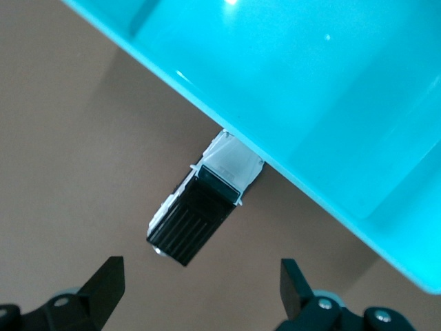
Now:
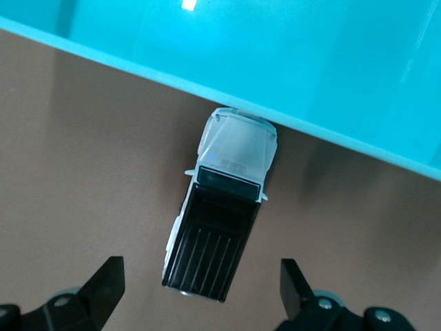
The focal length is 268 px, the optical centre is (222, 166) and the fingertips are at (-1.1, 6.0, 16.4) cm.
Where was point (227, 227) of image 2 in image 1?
[207, 214]
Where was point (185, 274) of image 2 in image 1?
[166, 237]
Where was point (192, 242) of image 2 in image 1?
[178, 216]
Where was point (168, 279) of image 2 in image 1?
[152, 237]
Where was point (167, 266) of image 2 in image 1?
[155, 227]
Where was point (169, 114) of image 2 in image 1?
[191, 117]
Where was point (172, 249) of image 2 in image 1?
[162, 217]
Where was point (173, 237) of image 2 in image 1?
[164, 208]
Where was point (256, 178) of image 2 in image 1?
[239, 188]
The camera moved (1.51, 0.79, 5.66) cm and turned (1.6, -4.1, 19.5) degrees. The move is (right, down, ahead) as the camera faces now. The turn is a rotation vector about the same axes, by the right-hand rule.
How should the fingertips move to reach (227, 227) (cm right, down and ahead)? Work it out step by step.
Same point in image 1: (207, 214)
Lens distortion: small
Without the rotation = (207, 214) rotated by (-1.6, 4.1, -19.5) degrees = (244, 221)
Shift in x = 244 − 227 = 17 px
Pixels from centre = 244 − 222 = 22 px
Depth = (focal length × move right − pixels from centre × move ahead) / shift = (268 × 1.51 − 22 × 5.66) / 17 = (404.68 − 124.52) / 17 = 280.16 / 17 = 16.5 cm
Right of the camera = (x − centre x) × depth / focal length = (227 − 222) × 16.5 / 268 = 0.3 cm
Down from the camera = (y − centre y) × depth / focal length = (227 − 166) × 16.5 / 268 = 3.8 cm
From the fingertips = (right, down, depth) − fingertips = (0.3, 3.8, 16.5) − (-1.1, 6.0, 16.4) = (1.4, -2.2, 0.1) cm
Would the fingertips close on that exact spot? no
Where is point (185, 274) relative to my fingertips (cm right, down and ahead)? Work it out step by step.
Same point in image 1: (166, 237)
Lens distortion: small
Without the rotation = (166, 237) rotated by (-1.6, 4.1, -19.5) degrees = (213, 256)
Shift in x = 213 − 185 = 28 px
Pixels from centre = 213 − 222 = -9 px
Depth = (focal length × move right − pixels from centre × move ahead) / shift = (268 × 1.51 − (-9) × 5.66) / 28 = (404.68 − (-50.94)) / 28 = 455.62 / 28 = 16.3 cm
Right of the camera = (x − centre x) × depth / focal length = (185 − 222) × 16.3 / 268 = -2.3 cm
Down from the camera = (y − centre y) × depth / focal length = (274 − 166) × 16.3 / 268 = 6.6 cm
From the fingertips = (right, down, depth) − fingertips = (-2.3, 6.6, 16.3) − (-1.1, 6.0, 16.4) = (-1.2, 0.6, -0.1) cm
Would the fingertips close on that exact spot? yes
